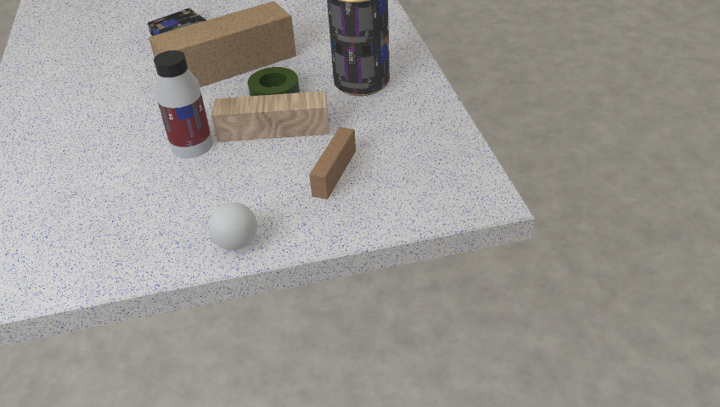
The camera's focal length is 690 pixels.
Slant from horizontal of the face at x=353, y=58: 90 deg
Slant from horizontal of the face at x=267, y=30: 90 deg
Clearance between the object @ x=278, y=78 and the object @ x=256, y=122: 2.8 cm
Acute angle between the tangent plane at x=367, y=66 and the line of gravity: 0 deg
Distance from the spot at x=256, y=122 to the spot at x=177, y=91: 9.2 cm
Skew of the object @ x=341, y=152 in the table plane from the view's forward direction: 22 deg
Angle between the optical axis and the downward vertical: 48 deg
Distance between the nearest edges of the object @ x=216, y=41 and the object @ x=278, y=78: 3.5 cm
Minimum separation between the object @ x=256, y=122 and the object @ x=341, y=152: 3.0 cm
